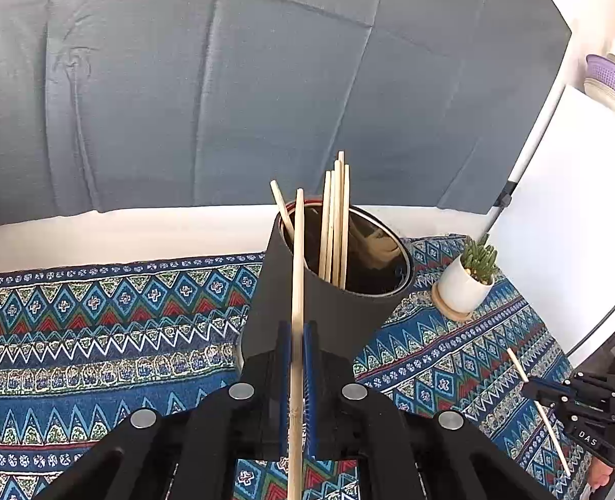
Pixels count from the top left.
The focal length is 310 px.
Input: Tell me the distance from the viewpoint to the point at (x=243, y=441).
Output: 6.3 cm
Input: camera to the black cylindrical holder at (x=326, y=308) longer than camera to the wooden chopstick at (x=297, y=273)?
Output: yes
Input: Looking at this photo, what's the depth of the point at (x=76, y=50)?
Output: 22.0 cm
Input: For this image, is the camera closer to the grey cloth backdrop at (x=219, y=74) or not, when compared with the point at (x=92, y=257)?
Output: yes
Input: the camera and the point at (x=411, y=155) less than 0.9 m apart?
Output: yes
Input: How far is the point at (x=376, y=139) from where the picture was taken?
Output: 48.0 cm
